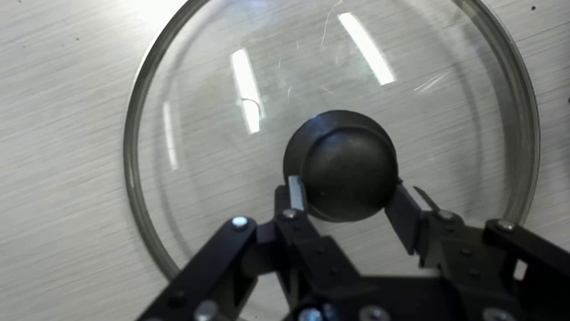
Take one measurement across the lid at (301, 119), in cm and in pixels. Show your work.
Actual size ~ 25.0 cm
Edge pixels: (124, 148), (529, 83)
Apparent size = sqrt((529 - 124)**2 + (148 - 83)**2) = 410 px
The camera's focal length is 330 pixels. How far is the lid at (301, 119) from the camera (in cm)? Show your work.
Depth = focal length * actual size / apparent size = 330 * 25.0 / 410 = 20.1 cm
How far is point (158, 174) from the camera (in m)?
0.222
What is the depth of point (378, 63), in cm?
21.3
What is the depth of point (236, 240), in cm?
10.8
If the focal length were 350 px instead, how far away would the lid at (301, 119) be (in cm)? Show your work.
Depth = focal length * actual size / apparent size = 350 * 25.0 / 410 = 21.3 cm
